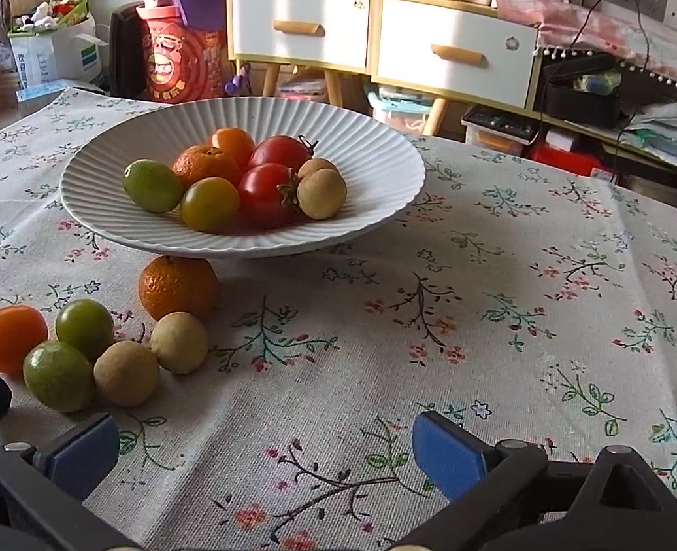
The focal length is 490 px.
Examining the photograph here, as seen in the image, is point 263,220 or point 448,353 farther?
point 263,220

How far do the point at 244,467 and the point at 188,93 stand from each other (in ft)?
4.58

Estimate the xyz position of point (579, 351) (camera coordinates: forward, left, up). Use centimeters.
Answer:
(21.9, -12.1, -3.5)

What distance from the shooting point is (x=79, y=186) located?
0.24 m

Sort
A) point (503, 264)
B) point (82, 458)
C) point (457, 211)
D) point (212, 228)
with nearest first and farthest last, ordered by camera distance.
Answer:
point (82, 458) → point (212, 228) → point (503, 264) → point (457, 211)

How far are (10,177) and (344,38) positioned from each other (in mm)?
952

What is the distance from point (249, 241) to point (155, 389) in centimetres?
8.4

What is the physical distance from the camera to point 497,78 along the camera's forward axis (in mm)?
1021

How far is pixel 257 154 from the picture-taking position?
28.7 centimetres

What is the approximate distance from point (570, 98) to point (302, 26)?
0.65 meters

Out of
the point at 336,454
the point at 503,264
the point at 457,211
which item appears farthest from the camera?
the point at 457,211

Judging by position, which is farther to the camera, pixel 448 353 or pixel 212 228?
pixel 212 228

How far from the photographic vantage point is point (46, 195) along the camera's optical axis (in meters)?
0.30

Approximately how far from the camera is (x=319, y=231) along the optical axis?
0.771 feet

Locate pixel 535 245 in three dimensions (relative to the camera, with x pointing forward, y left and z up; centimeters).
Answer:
(29.6, -12.8, 2.1)

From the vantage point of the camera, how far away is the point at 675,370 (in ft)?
0.69

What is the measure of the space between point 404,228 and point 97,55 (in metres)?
1.58

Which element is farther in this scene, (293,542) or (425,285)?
(425,285)

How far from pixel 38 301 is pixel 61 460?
176mm

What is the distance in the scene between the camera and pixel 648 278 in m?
0.28

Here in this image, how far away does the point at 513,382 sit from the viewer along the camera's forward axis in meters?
0.20

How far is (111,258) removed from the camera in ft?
0.83

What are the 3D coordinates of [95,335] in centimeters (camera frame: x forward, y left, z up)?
(18.5, 10.1, -2.5)
